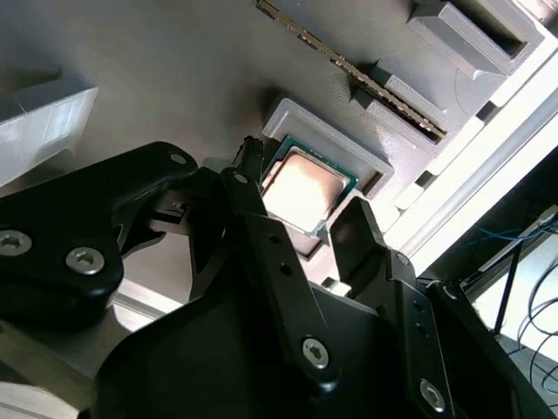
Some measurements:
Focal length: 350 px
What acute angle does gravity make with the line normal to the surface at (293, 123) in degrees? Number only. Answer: 8
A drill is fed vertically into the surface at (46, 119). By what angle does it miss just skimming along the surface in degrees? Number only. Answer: 0
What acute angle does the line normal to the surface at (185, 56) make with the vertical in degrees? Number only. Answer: 0
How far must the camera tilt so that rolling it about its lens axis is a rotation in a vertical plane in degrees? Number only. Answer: 60
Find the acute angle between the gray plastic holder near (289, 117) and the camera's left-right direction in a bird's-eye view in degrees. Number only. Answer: 32
